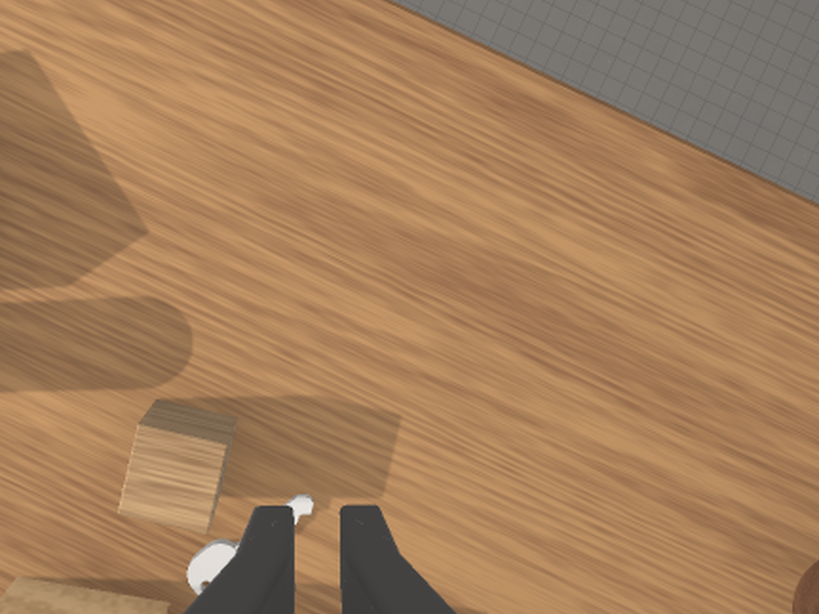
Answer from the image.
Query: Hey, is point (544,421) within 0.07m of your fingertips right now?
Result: No.
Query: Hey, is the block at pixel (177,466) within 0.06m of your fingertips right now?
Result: No.
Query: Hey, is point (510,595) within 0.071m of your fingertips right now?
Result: No.
